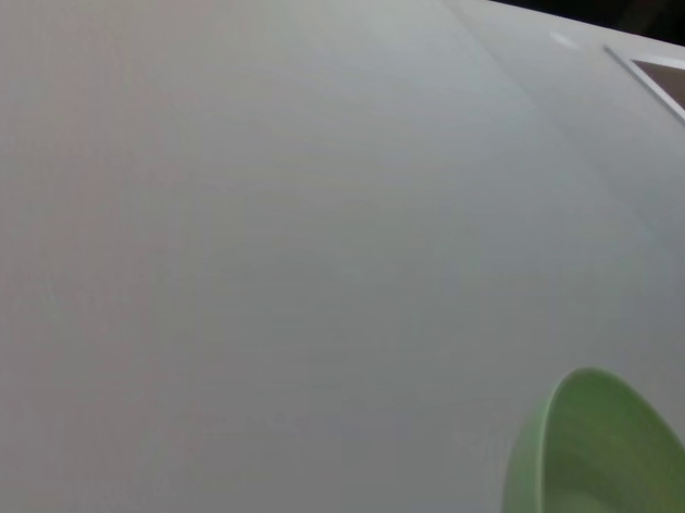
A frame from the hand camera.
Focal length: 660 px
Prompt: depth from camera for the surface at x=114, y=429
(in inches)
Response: ~15 in

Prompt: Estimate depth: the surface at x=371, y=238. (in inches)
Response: ~24 in

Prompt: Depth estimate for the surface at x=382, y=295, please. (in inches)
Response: ~22 in

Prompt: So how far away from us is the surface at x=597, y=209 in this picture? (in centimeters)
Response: ~81 cm

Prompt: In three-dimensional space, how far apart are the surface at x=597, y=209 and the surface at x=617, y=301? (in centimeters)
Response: ~16 cm

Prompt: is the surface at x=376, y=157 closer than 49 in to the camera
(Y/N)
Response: Y

